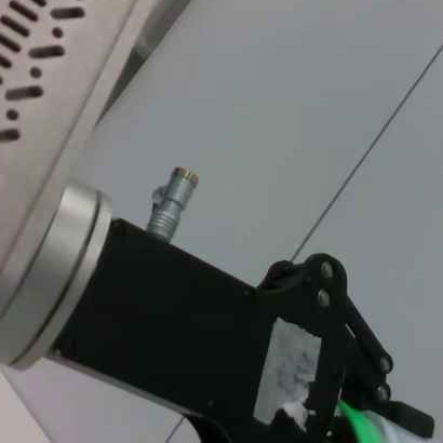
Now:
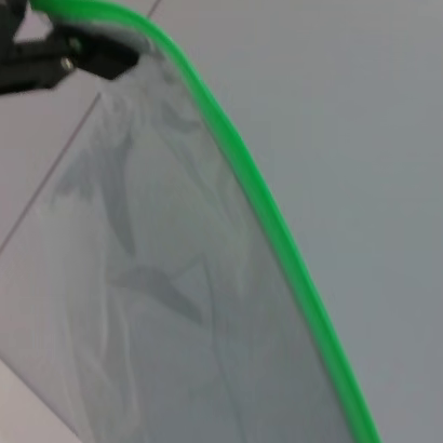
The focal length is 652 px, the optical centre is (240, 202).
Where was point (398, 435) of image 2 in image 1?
out of view
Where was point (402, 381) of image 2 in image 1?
out of view
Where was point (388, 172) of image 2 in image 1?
out of view
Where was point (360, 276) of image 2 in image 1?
out of view
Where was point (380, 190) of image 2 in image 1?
out of view
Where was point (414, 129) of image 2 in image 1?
out of view
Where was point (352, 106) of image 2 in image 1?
out of view
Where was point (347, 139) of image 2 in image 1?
out of view
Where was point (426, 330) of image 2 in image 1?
out of view
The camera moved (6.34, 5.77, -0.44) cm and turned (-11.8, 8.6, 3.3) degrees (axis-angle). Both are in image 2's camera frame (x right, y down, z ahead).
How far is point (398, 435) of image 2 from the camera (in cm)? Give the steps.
In image 1: out of view, so can't triangulate
Estimated depth ≈ 39.3 cm
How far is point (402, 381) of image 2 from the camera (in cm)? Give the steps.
In image 1: out of view, so can't triangulate
Estimated depth ≈ 40.2 cm
